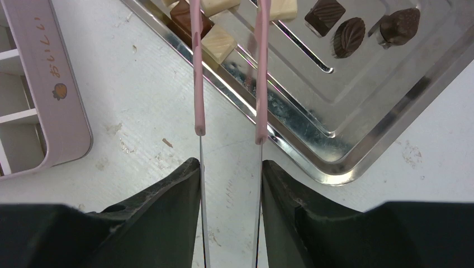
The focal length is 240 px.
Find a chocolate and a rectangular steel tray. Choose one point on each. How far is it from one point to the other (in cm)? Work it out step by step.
Chocolate: pixel (351, 30), depth ≈ 22.0 cm
Rectangular steel tray: pixel (346, 103), depth ≈ 24.0 cm
Gap in the image plane ≈ 6.4 cm
Depth gap = 24.0 - 22.0 = 2.0 cm
Distance = sqrt(gap in the image plane^2 + depth gap^2) = sqrt(6.4^2 + 2.0^2) = 6.7 cm
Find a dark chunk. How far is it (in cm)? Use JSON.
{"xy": [399, 25], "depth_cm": 22.1}
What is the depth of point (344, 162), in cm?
24.2
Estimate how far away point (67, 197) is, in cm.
24.3
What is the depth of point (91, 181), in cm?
24.2
